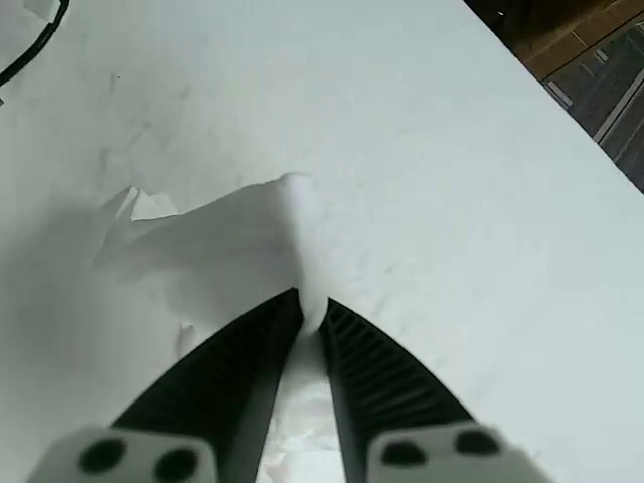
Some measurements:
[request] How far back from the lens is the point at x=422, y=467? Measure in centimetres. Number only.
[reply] 7.3
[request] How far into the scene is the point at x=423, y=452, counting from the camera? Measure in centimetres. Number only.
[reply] 7.6
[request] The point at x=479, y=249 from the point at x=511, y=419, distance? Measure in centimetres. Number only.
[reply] 13.6
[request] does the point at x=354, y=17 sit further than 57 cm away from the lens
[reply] Nope.
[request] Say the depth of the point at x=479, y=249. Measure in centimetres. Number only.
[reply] 37.8
